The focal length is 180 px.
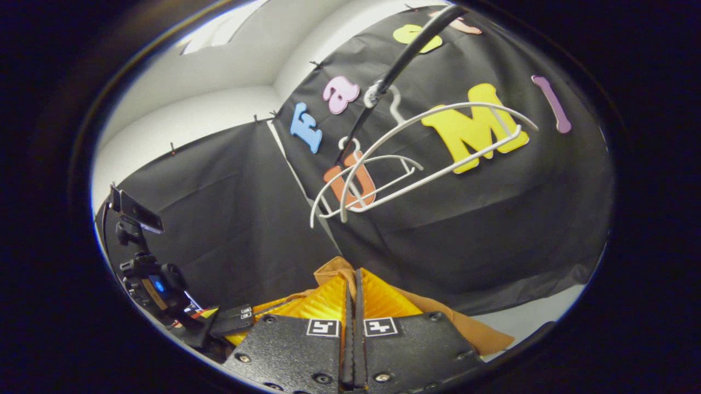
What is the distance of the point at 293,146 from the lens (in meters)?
1.099

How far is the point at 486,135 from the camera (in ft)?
1.463

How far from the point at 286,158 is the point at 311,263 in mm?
835

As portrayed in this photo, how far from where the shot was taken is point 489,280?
62.9 cm

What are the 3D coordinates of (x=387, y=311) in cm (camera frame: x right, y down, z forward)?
(2.0, 7.0, 7.8)

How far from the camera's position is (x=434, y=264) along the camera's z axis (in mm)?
781

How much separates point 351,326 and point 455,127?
69.7cm

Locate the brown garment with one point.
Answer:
(465, 328)

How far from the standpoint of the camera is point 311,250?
1008 mm

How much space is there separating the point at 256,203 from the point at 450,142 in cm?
106.2

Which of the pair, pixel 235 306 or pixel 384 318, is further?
pixel 235 306

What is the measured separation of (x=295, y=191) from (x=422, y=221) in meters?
0.787

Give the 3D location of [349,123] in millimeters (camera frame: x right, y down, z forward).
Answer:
(-16, -450, 810)

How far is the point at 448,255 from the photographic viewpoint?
718 mm

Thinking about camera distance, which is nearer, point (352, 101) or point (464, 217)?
point (464, 217)

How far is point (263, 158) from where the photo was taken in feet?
3.406

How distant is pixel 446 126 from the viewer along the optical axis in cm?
53.2
